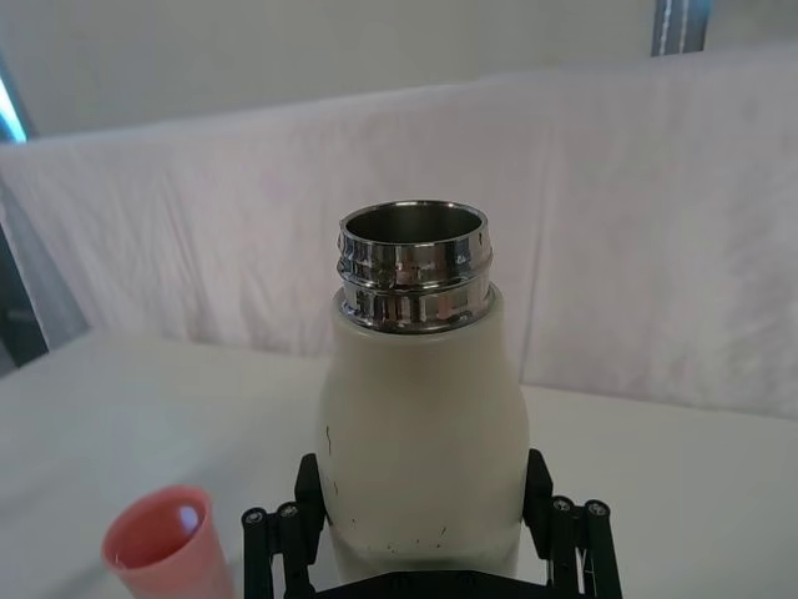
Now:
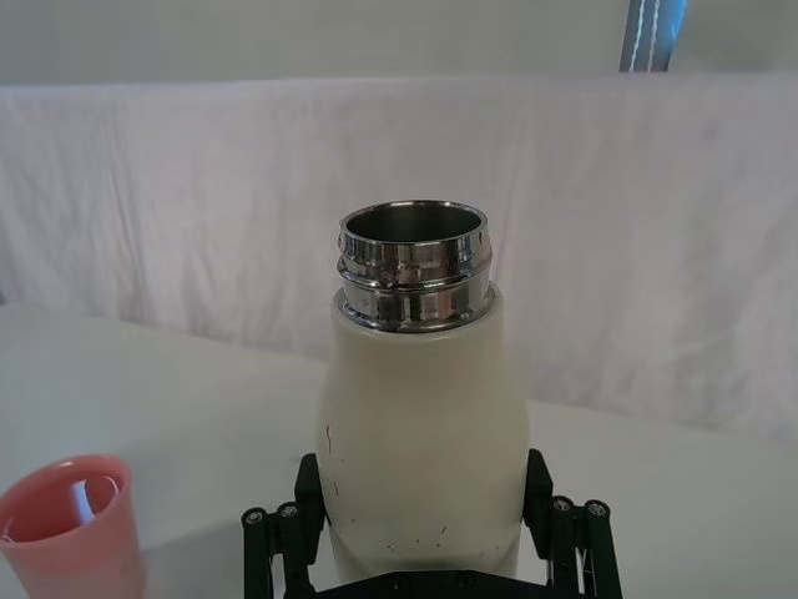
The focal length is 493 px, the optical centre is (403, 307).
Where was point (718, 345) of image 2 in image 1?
[772, 327]
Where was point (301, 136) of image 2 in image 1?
[333, 155]
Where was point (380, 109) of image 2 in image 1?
[406, 122]
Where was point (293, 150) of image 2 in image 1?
[327, 169]
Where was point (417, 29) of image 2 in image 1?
[437, 24]
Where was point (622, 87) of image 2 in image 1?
[652, 75]
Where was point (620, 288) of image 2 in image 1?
[662, 278]
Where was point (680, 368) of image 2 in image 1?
[732, 353]
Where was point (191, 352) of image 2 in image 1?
[254, 367]
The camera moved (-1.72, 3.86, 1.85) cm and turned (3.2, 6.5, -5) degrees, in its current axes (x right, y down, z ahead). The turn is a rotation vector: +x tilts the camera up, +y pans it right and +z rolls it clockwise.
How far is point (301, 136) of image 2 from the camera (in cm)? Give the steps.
Same point in image 1: (333, 155)
Lens distortion: small
Without the rotation = (333, 155) rotated by (-3.2, -6.5, 5) degrees = (289, 174)
Shift in y = 174 - 136 = 38 px
Pixels from centre = 174 - 307 = -133 px
Depth = (focal length * move down - pixels from centre * move ahead) / shift = (493 * 3.86 - (-133) * 1.85) / 38 = (1902.98 - (-246.05)) / 38 = 2149.03 / 38 = 56.6 cm
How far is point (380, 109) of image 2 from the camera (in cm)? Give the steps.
Same point in image 1: (406, 122)
Lens distortion: small
Without the rotation = (406, 122) rotated by (-3.2, -6.5, 5) degrees = (365, 151)
Shift in y = 151 - 109 = 42 px
Pixels from centre = 151 - 307 = -156 px
Depth = (focal length * move down - pixels from centre * move ahead) / shift = (493 * 3.86 - (-156) * 1.85) / 42 = (1902.98 - (-288.6)) / 42 = 2191.58 / 42 = 52.2 cm
